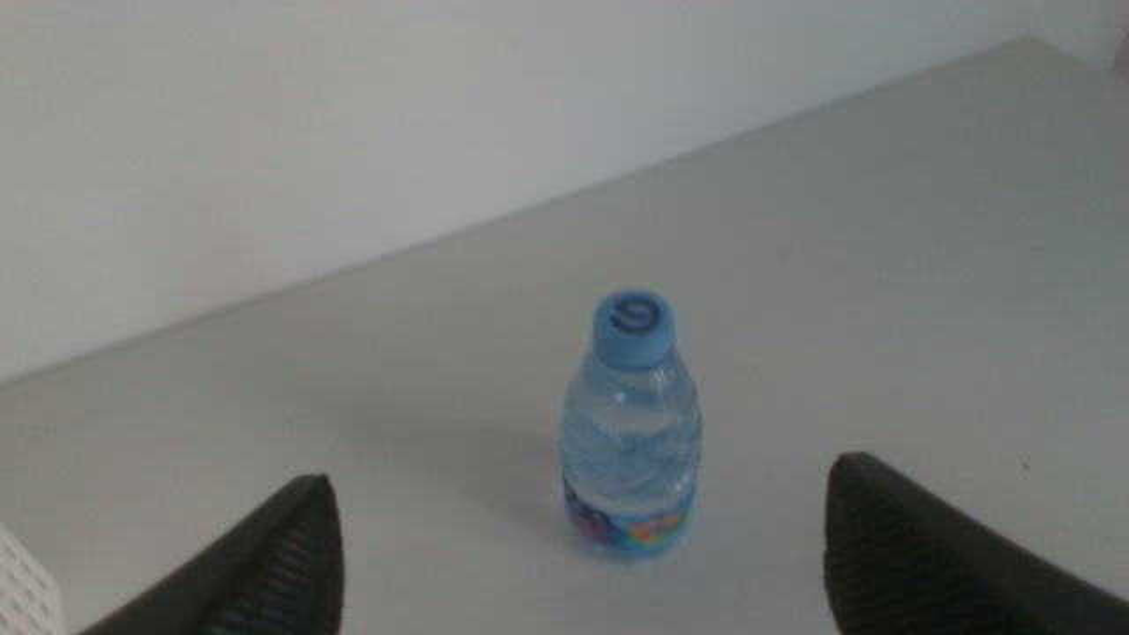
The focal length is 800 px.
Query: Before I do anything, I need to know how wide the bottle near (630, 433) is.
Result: 6.3 cm
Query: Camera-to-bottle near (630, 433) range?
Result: 32.0 cm
